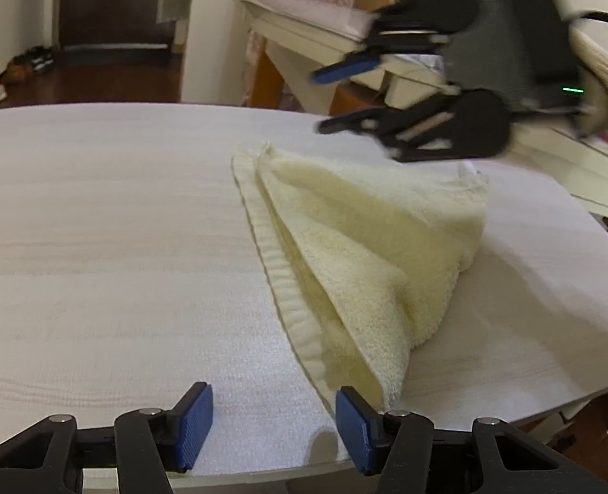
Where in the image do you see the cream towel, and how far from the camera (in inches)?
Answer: (375, 261), 10 inches
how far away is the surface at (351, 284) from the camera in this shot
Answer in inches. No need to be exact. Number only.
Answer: 9
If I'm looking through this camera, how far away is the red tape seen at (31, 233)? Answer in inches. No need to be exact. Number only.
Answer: Not in frame
